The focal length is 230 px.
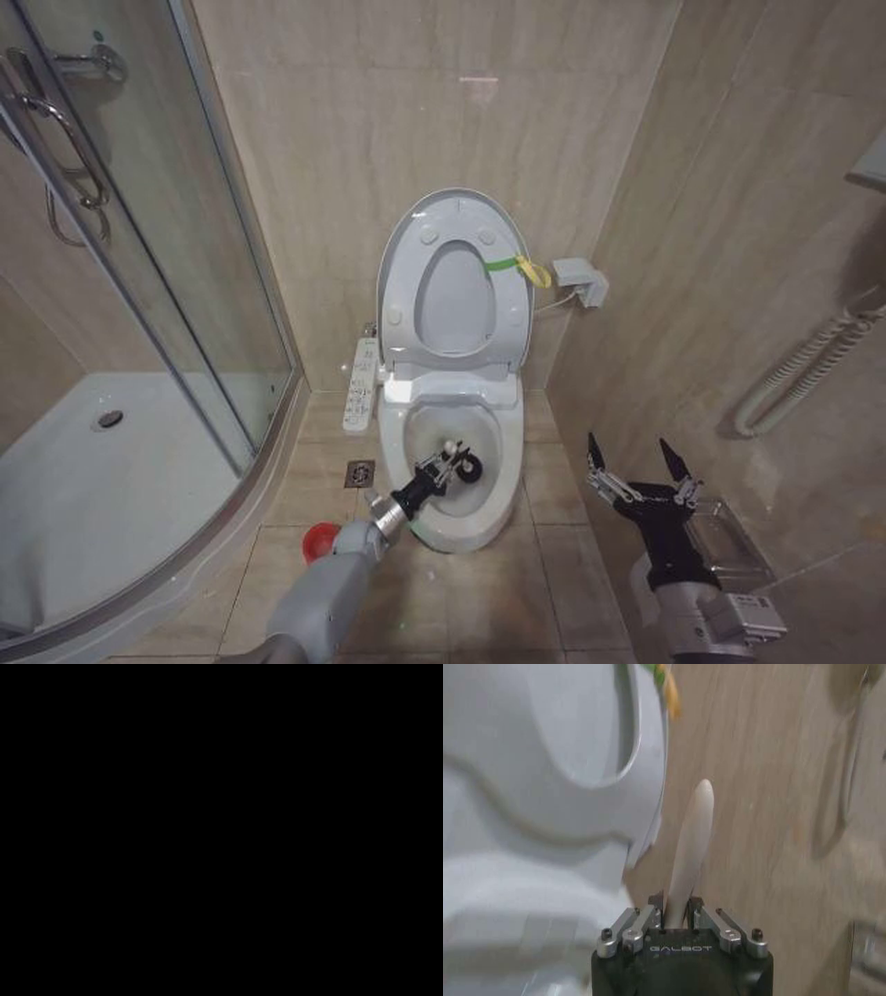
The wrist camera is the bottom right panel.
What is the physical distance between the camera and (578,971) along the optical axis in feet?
1.195
